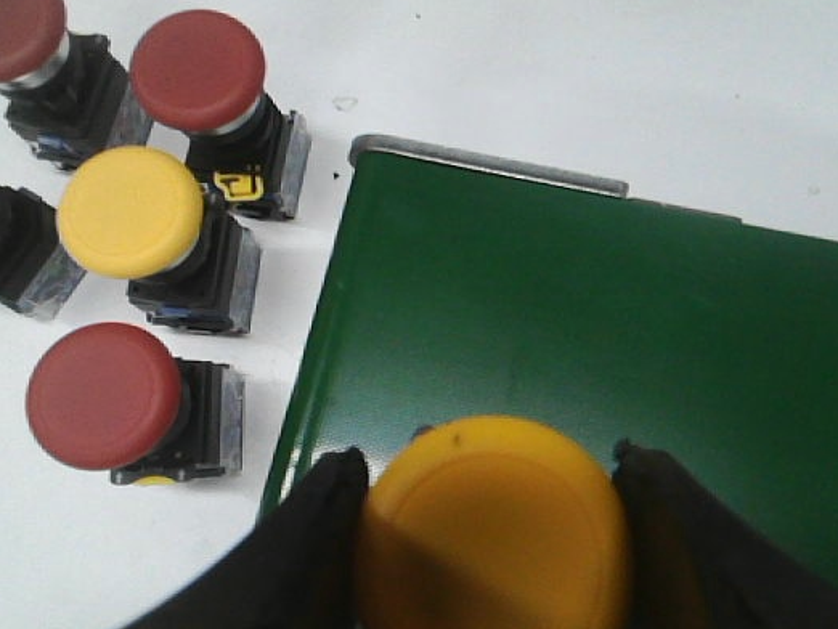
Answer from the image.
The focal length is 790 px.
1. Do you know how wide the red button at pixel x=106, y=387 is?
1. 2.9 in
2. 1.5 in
2.
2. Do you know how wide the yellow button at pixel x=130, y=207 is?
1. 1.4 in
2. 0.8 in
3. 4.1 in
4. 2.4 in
1.
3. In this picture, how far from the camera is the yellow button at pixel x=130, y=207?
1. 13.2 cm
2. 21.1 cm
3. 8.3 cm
2.
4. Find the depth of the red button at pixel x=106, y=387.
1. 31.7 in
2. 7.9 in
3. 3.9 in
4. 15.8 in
2.
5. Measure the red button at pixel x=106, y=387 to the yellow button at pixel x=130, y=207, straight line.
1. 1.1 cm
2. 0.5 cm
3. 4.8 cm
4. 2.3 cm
3.
